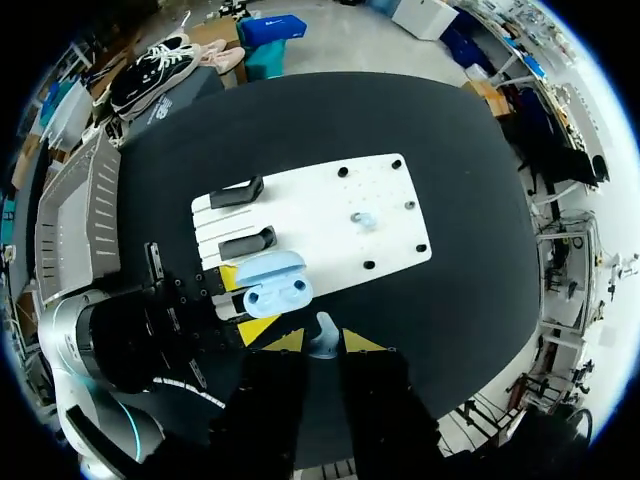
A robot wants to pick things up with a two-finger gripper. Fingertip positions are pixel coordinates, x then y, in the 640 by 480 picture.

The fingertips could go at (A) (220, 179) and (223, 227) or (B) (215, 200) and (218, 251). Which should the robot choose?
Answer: A

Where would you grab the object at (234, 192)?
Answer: [[236, 181], [243, 214]]

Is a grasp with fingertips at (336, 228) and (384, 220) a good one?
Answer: Yes

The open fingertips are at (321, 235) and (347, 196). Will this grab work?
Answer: No

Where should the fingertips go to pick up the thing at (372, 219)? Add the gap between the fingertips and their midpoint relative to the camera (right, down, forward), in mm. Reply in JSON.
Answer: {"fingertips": [[352, 232], [367, 210]], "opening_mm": 34, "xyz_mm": [43, -36, 251]}

